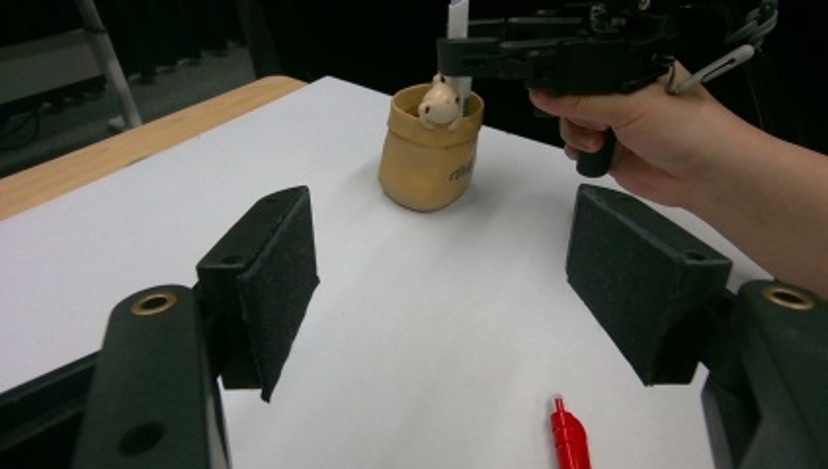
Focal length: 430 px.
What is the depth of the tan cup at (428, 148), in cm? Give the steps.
Real size ≈ 7.0 cm
Endpoints: (386, 140), (474, 157)
Size in the image = √((474 - 386)² + (157 - 140)²) = 90 px
Distance from the camera = focal length · real size / size in the image = 430 · 7.0 / 90 = 33.4 cm
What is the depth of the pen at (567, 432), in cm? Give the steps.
Real size ≈ 1.6 cm
Endpoints: (553, 435), (583, 429)
Size in the image = √((583 - 553)² + (435 - 429)²) = 31 px
Distance from the camera = focal length · real size / size in the image = 430 · 1.6 / 31 = 22.2 cm
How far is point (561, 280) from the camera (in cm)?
29.7
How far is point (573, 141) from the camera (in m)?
0.30
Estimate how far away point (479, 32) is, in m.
0.29
